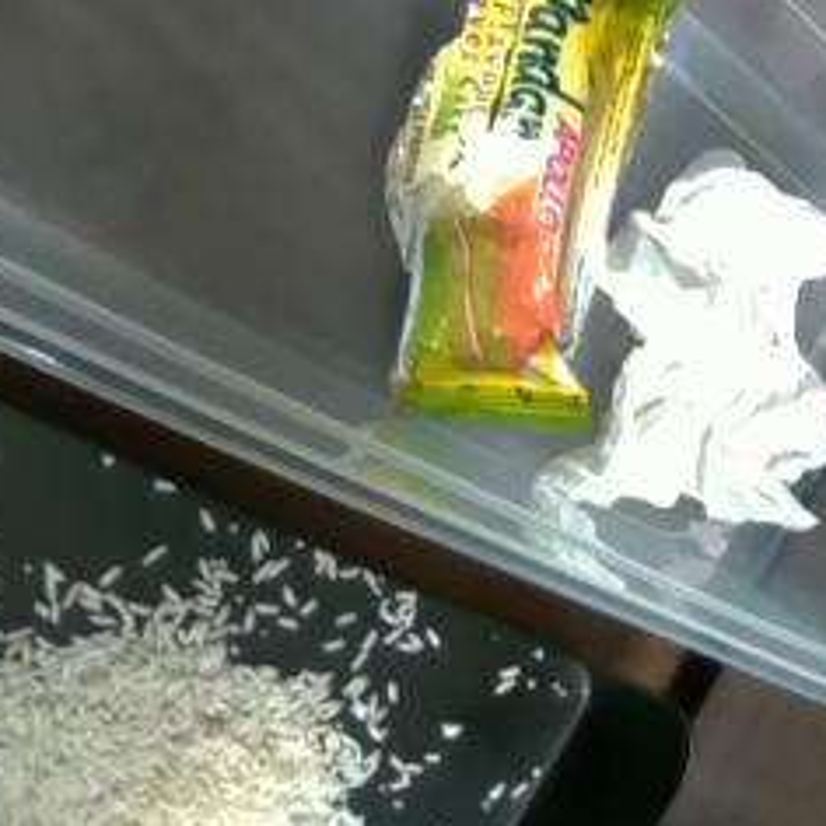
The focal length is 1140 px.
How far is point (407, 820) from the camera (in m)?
0.34
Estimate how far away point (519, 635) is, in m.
0.34
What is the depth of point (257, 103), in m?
0.26
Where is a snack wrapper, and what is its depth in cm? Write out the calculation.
Pixel: (516, 138)
Endpoints: (399, 130), (614, 179)
Span in the image = √((614 - 399)² + (179 - 130)²) = 221 px
Real span ≈ 5.2 cm
Distance = focal length · real span / span in the image = 1140 · 5.2 / 221 = 26.8 cm
